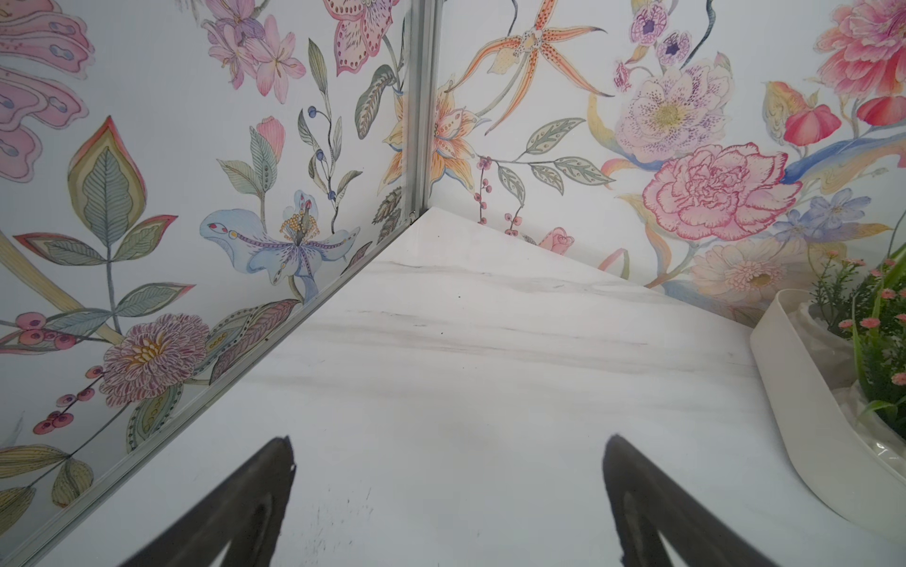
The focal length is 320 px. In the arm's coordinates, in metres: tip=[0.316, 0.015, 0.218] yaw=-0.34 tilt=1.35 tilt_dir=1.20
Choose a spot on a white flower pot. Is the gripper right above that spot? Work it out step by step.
White flower pot: at (800, 392)
Where the gripper would land: below the image
Offset right in the image ~ 0.391 m
Offset up in the image ~ 0.142 m
Image right, in the arm's axes = (cos(yaw), sin(yaw)) = (cos(-0.34), sin(-0.34)) = (0.943, -0.333)
Image up, in the arm's axes = (-sin(yaw), cos(yaw)) = (0.333, 0.943)
Move = offset right * image right + offset up * image up = 0.391 * (0.943, -0.333) + 0.142 * (0.333, 0.943) = (0.416, 0.004) m
Target = tip + move = (0.316, 0.015) + (0.416, 0.004) = (0.732, 0.019) m
Distance to move = sqrt(0.416**2 + 0.004**2) = 0.416 m
Lined up (within 0.02 m)? 0.416 >= 0.02, so no
